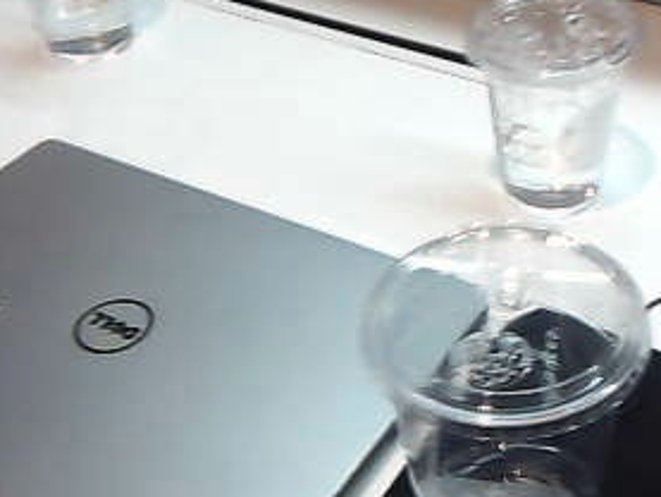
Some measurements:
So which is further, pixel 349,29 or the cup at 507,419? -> pixel 349,29
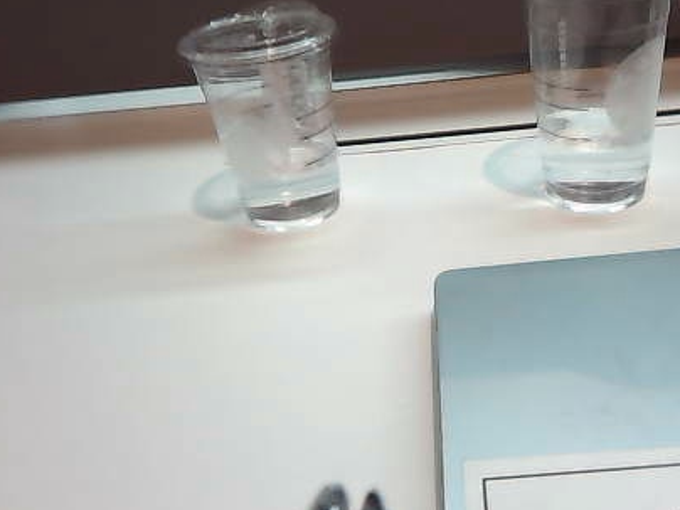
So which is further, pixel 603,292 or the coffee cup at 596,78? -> the coffee cup at 596,78
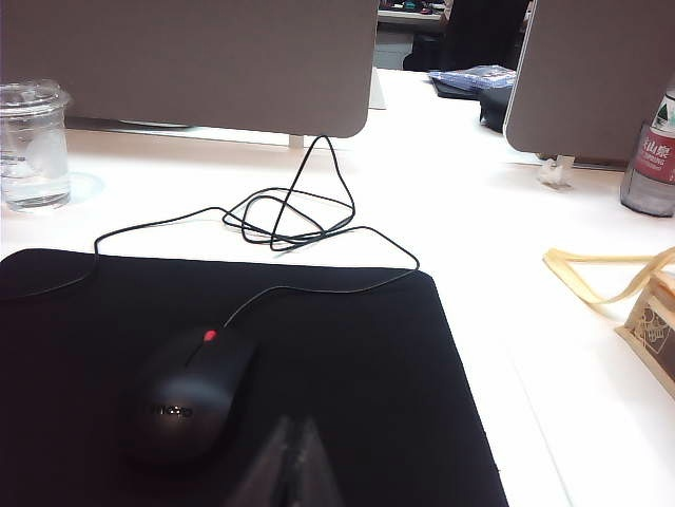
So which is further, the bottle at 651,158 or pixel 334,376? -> the bottle at 651,158
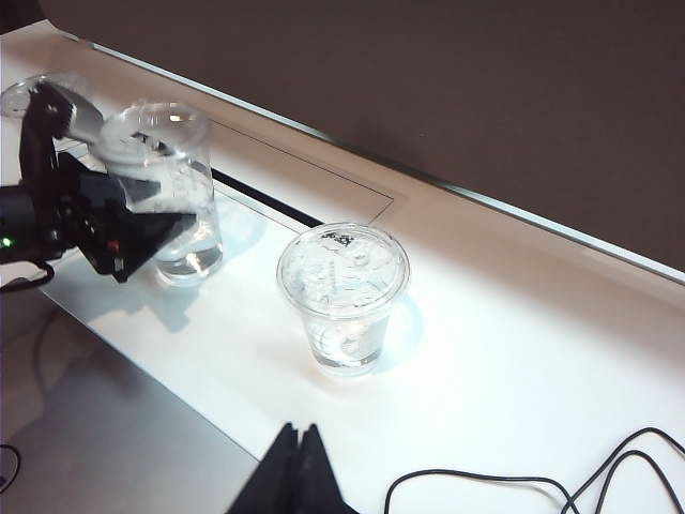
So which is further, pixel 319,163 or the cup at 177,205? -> pixel 319,163
